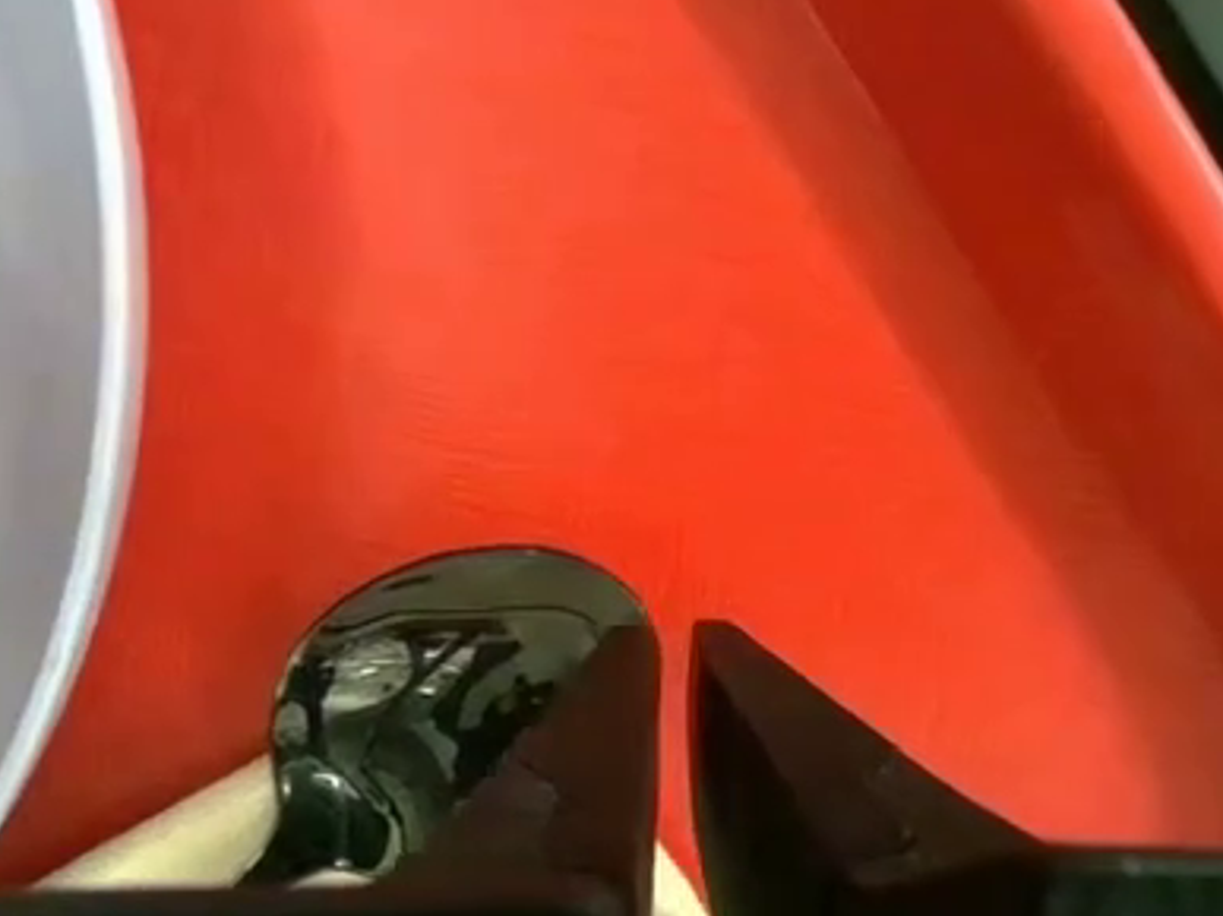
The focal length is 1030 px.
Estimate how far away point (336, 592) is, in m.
0.144
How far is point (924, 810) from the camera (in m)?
0.064
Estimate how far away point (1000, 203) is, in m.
0.127
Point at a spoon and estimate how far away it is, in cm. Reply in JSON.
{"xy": [431, 664], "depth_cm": 12.6}
